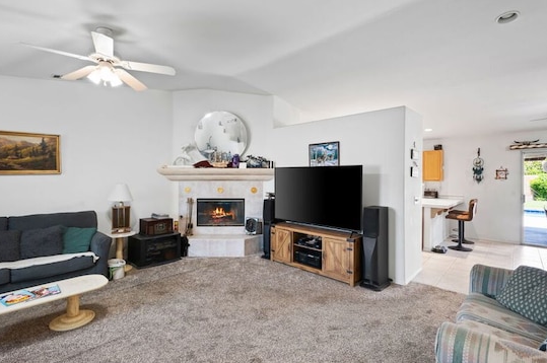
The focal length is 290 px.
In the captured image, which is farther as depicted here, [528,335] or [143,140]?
[143,140]

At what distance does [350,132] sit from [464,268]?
2.75 metres

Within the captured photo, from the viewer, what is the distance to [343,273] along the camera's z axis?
3588 mm

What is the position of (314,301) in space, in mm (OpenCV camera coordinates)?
(430, 1296, 3056)

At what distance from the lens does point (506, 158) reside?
6733mm

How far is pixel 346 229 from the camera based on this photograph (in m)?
3.71

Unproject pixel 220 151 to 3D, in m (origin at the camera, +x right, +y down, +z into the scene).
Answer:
(-0.89, -0.49, 4.77)

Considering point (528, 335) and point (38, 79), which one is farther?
point (38, 79)

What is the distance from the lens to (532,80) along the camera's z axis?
3.68 metres

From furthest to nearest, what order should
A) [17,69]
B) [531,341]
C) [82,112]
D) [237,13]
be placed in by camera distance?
1. [82,112]
2. [17,69]
3. [237,13]
4. [531,341]

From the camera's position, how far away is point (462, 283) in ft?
12.3

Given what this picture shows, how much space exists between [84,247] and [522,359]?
4.00 m

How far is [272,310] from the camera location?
283 centimetres

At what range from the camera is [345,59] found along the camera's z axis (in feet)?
10.6

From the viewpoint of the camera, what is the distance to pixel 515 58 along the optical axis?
3.09 meters

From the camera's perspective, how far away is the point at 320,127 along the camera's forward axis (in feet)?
14.3

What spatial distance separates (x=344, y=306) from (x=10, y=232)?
12.6 ft

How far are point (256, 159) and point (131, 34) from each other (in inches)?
102

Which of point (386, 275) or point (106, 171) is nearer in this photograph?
point (386, 275)

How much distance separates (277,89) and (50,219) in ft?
11.8

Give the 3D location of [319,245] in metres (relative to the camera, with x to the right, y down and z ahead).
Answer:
(0.64, 0.92, 4.08)

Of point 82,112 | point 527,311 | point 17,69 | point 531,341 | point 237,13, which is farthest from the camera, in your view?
point 82,112

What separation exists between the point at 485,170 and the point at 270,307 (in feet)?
21.8
